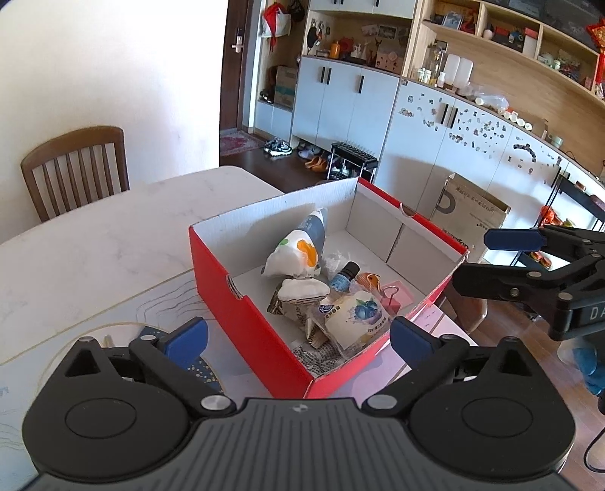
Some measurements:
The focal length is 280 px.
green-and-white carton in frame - N
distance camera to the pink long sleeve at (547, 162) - Not in view
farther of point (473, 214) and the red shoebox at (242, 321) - Point (473, 214)
